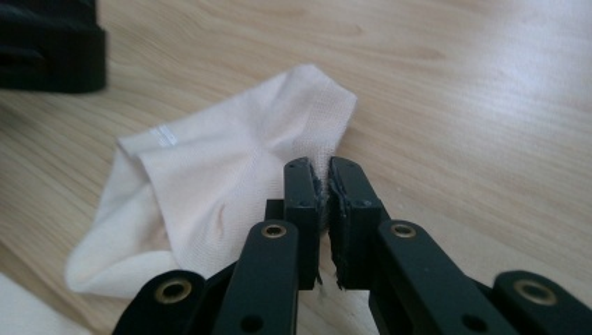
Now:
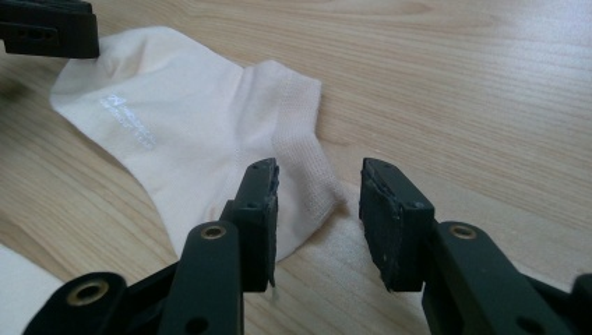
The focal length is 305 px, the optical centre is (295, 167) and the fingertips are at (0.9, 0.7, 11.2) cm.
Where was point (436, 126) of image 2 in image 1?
[453, 170]
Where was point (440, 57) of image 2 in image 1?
[454, 104]
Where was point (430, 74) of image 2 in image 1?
[446, 119]
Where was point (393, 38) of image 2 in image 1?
[410, 80]
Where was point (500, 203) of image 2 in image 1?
[515, 250]
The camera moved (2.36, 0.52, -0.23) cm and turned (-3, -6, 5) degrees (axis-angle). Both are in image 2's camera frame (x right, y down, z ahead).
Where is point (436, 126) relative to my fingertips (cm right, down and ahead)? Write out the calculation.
Same point in image 1: (453, 170)
Lens distortion: small
Without the rotation = (453, 170) rotated by (3, 6, -5) degrees = (495, 138)
Disparity in x = 495 - 436 = 59 px
Pixels from centre = 495 - 295 = 200 px
Depth = (focal length · move right - pixels from centre · move ahead) / disparity = (305 · 2.36 - 200 · (-0.23)) / 59 = (719.8 - (-46)) / 59 = 765.8 / 59 = 13.0 cm
Right of the camera = (x - centre x) · depth / focal length = (436 - 295) · 13.0 / 305 = 6.0 cm
Down from the camera = (y - centre y) · depth / focal length = (126 - 167) · 13.0 / 305 = -1.7 cm
From the fingertips = (right, down, depth) - fingertips = (6.0, -1.7, 13.0) - (0.9, 0.7, 11.2) = (5.1, -2.4, 1.8) cm
Would the fingertips close on that exact spot? no
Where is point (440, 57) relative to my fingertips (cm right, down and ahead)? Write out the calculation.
Same point in image 1: (454, 104)
Lens distortion: small
Without the rotation = (454, 104) rotated by (3, 6, -5) degrees = (492, 66)
Disparity in x = 492 - 440 = 52 px
Pixels from centre = 492 - 295 = 197 px
Depth = (focal length · move right - pixels from centre · move ahead) / disparity = (305 · 2.36 - 197 · (-0.23)) / 52 = (719.8 - (-45.31)) / 52 = 765.11 / 52 = 14.7 cm
Right of the camera = (x - centre x) · depth / focal length = (440 - 295) · 14.7 / 305 = 7.0 cm
Down from the camera = (y - centre y) · depth / focal length = (57 - 167) · 14.7 / 305 = -5.3 cm
From the fingertips = (right, down, depth) - fingertips = (7.0, -5.3, 14.7) - (0.9, 0.7, 11.2) = (6.1, -6.0, 3.5) cm
Would the fingertips close on that exact spot? no
